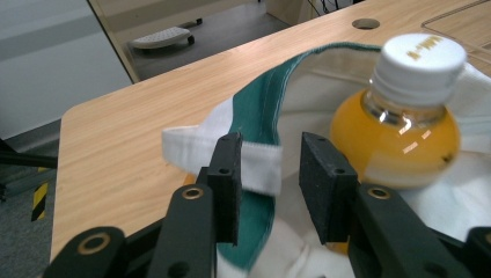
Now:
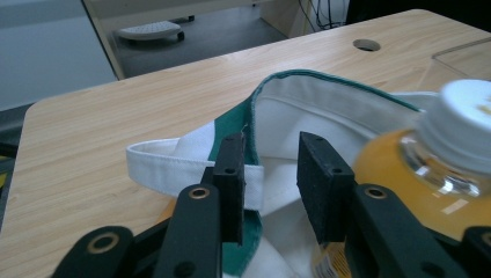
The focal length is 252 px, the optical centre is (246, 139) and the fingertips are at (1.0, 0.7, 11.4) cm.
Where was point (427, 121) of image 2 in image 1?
[377, 72]
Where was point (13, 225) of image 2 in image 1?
[62, 208]
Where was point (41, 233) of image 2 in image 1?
[85, 212]
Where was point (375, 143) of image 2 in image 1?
[345, 105]
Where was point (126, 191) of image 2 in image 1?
[151, 175]
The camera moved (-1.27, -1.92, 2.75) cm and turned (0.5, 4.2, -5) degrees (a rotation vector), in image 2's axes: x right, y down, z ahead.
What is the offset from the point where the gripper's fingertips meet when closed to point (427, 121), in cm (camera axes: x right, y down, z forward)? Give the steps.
Same point in image 1: (377, 72)
Lens distortion: small
With the camera's turn undone = (377, 72) rotated by (-0.5, -4.2, 5) degrees = (359, 87)
Disparity in x = 359 - 427 = -68 px
Pixels from centre = 359 - 246 = 113 px
Depth = (focal length * move right - pixels from centre * move ahead) / disparity = (252 * (-1.27) - 113 * 2.75) / (-68) = (-320.04 - 310.75) / (-68) = -630.79 / (-68) = 9.3 cm
Right of the camera = (x - centre x) * depth / focal length = (427 - 246) * 9.3 / 252 = 6.7 cm
Down from the camera = (y - centre y) * depth / focal length = (121 - 139) * 9.3 / 252 = -0.7 cm
From the fingertips = (right, down, depth) - fingertips = (6.7, -0.7, 9.3) - (1.0, 0.7, 11.4) = (5.7, -1.4, -2.1) cm
Would the fingertips close on that exact spot? no
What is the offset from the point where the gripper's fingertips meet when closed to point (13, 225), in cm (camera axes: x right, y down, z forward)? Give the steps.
Same point in image 1: (62, 208)
Lens distortion: small
With the camera's turn undone = (62, 208) rotated by (-0.5, -4.2, 5) degrees = (26, 196)
Disparity in y = 196 - 225 = -29 px
Pixels from centre = 196 - 139 = 57 px
Depth = (focal length * move down - pixels from centre * move ahead) / disparity = (252 * (-1.92) - 57 * 2.75) / (-29) = (-483.84 - 156.75) / (-29) = -640.59 / (-29) = 22.1 cm
Right of the camera ≈ -20.6 cm
Down from the camera ≈ 7.6 cm
From the fingertips = (right, down, depth) - fingertips = (-20.6, 7.6, 22.1) - (1.0, 0.7, 11.4) = (-21.6, 6.9, 10.7) cm
Would the fingertips close on that exact spot? no
